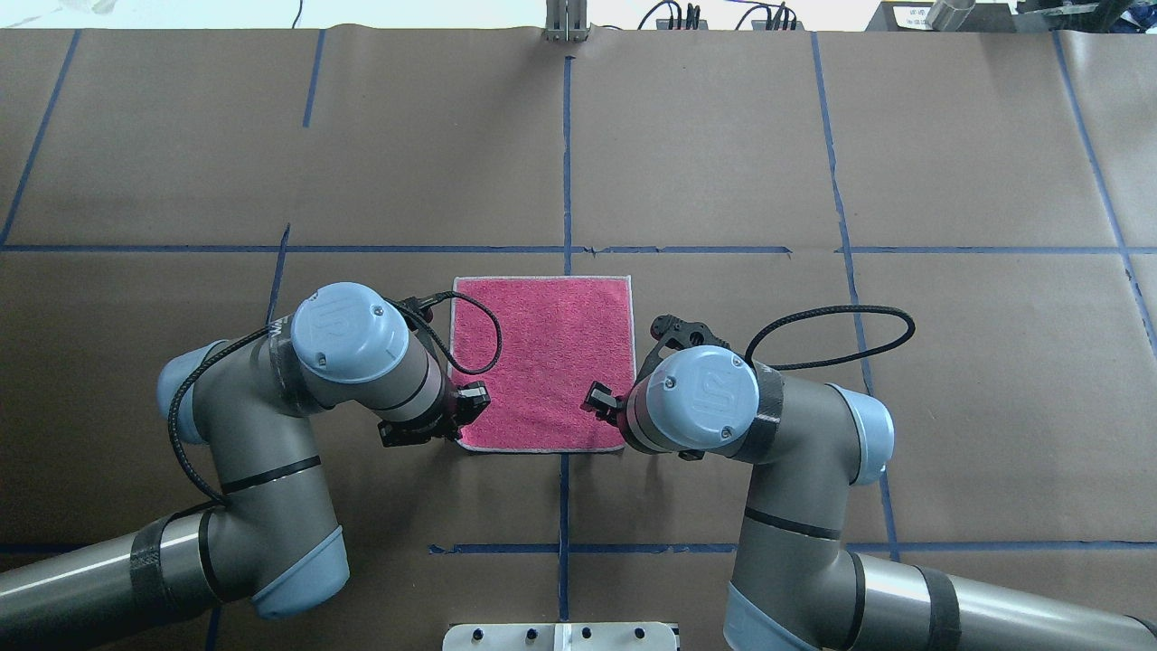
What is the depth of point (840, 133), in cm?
97.4
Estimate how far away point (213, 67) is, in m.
1.004
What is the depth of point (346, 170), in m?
0.939
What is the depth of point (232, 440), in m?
0.482
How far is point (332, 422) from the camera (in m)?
0.806
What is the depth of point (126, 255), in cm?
89.0
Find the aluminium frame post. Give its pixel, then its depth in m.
(566, 21), 0.992 m
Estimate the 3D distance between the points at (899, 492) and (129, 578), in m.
0.794
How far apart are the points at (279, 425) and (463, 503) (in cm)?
32.3
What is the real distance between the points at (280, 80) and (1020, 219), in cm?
113.8
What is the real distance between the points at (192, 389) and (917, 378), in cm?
81.5
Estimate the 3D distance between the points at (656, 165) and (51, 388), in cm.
86.9
